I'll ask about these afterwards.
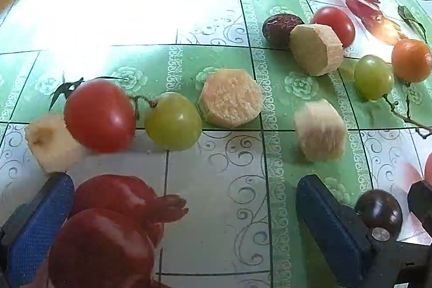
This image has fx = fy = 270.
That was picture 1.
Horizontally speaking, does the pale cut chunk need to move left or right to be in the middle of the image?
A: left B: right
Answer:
B
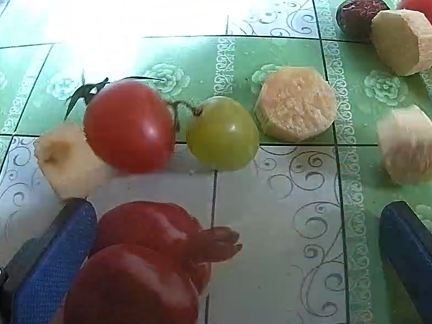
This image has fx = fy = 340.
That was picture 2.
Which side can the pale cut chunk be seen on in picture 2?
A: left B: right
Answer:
A
